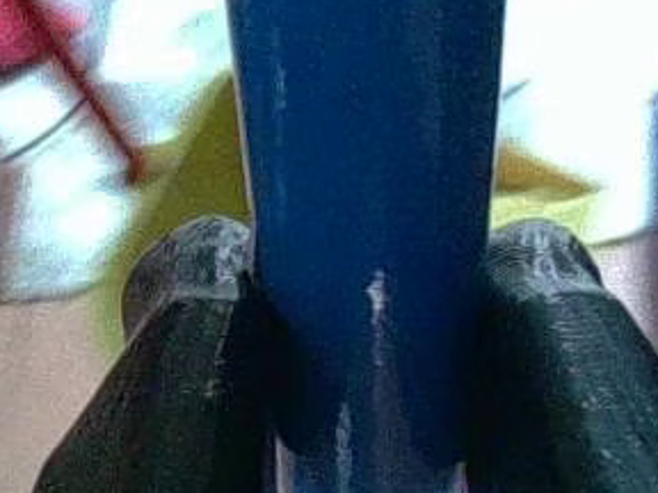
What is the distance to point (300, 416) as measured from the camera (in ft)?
0.29

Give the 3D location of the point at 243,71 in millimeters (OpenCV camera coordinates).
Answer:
(-7, -14, 72)

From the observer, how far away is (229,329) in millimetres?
75

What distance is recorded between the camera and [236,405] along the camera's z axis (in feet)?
0.23

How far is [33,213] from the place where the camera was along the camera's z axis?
3.471ft

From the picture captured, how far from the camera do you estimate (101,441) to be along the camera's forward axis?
6.6 centimetres

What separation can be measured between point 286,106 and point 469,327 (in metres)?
0.03

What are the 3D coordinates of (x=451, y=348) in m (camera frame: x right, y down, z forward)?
(0.011, 0.009, 0.083)

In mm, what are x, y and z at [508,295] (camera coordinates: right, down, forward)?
(15, 4, 80)

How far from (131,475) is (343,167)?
0.03 meters

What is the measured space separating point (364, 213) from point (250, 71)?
0.01 metres

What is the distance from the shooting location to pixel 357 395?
0.08 meters

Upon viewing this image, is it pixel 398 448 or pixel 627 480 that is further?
pixel 398 448

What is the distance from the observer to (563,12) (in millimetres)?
1113

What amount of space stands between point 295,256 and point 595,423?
0.03 metres

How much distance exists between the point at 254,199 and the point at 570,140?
3.187 ft

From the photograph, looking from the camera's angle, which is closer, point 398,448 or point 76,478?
point 76,478

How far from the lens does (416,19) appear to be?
2.56 inches

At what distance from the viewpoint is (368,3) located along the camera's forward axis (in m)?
0.06
